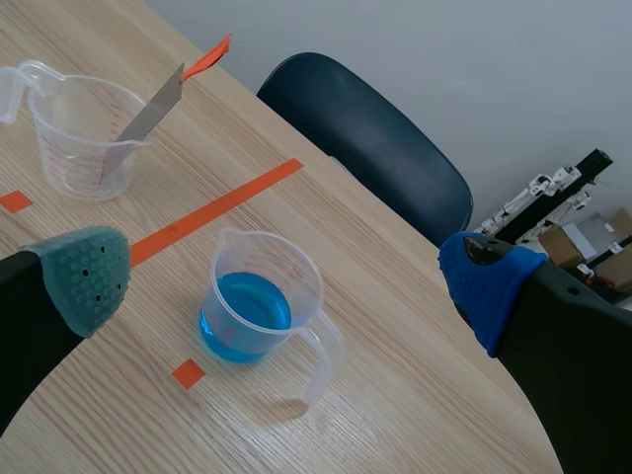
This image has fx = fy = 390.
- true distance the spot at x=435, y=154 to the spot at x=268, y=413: 491 millimeters
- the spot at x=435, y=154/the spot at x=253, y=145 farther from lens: the spot at x=435, y=154
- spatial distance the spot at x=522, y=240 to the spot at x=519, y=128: 673 millimeters
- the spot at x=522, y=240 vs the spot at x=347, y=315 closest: the spot at x=347, y=315
